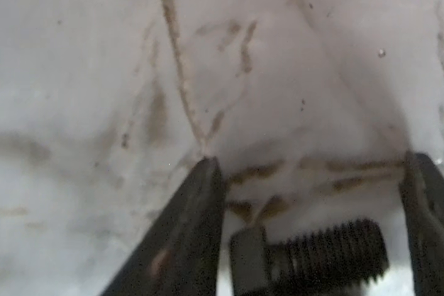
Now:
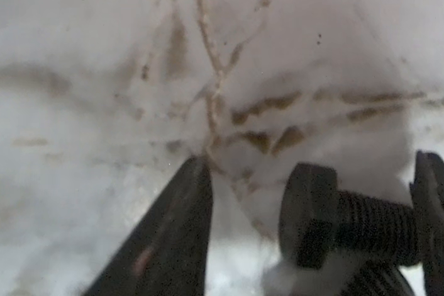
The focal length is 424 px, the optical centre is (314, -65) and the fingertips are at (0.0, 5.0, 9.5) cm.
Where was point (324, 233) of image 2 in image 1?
out of view
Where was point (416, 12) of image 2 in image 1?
[404, 77]
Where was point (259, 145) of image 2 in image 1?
[242, 215]
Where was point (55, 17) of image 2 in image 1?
[35, 85]
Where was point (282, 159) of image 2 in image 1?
[266, 229]
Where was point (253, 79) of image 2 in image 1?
[235, 146]
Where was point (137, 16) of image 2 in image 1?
[117, 83]
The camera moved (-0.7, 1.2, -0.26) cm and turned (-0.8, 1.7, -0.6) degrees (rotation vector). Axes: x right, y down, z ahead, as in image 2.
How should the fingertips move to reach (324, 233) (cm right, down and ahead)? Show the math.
In image 1: out of view, so can't triangulate
Depth by eye ≈ 8.4 cm
Right of the camera ≈ 0.2 cm
Down from the camera ≈ 5.5 cm
Offset = (right, down, depth) − fingertips = (0.2, 5.5, 8.4) − (0.0, 5.0, 9.5) = (0.2, 0.5, -1.1) cm
Would the fingertips close on that exact spot? yes
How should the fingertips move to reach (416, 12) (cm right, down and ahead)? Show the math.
In image 1: (404, 77)
Lens distortion: small, but non-square pixels can throw off triangulation
Depth by eye ≈ 10.1 cm
Right of the camera = (x − centre x) × depth / focal length = (416 − 314) × 10.1 / 424 = 2.4 cm
Down from the camera = (y − centre y) × depth / focal length = (12 − (-65)) × 10.1 / 424 = 1.8 cm
Offset = (right, down, depth) − fingertips = (2.4, 1.8, 10.1) − (0.0, 5.0, 9.5) = (2.4, -3.2, 0.6) cm
Would the fingertips close on that exact spot? no
